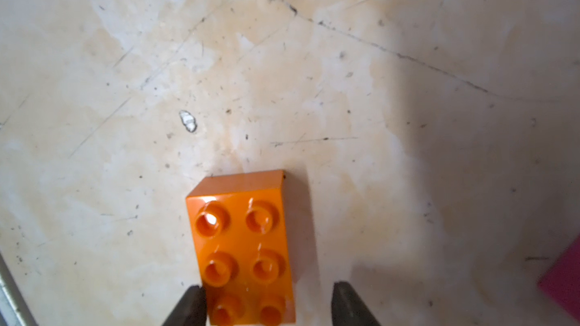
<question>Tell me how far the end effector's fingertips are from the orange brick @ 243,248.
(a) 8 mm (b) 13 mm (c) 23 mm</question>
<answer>c</answer>
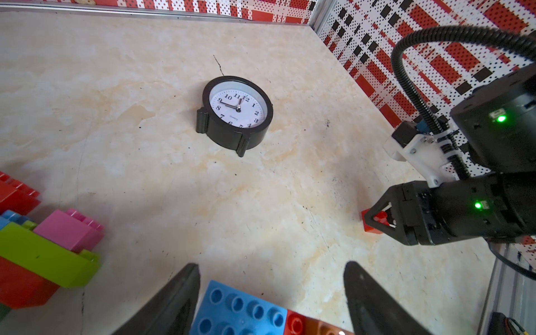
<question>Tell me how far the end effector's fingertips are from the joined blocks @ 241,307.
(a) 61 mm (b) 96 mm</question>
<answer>a</answer>
